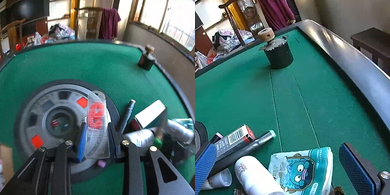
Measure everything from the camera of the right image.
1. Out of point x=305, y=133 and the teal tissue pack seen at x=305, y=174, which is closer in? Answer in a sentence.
Comparing point x=305, y=133 with the teal tissue pack seen at x=305, y=174, the nearer to the camera is the teal tissue pack seen at x=305, y=174.
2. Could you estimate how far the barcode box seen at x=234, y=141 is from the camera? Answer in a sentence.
The barcode box seen at x=234, y=141 is at a depth of 7.2 inches.
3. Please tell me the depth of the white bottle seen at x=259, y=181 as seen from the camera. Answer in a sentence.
The camera is separated from the white bottle seen at x=259, y=181 by 4.6 inches.
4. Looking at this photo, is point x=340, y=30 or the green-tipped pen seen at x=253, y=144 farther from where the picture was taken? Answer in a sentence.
Out of point x=340, y=30 and the green-tipped pen seen at x=253, y=144, the one further from the camera is point x=340, y=30.
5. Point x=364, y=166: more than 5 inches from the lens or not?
no
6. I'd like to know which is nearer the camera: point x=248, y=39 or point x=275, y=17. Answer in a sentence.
When point x=248, y=39 and point x=275, y=17 are compared by distance to the camera, the closer is point x=275, y=17.
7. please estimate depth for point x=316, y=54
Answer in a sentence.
In camera coordinates, point x=316, y=54 has a depth of 13.2 inches.
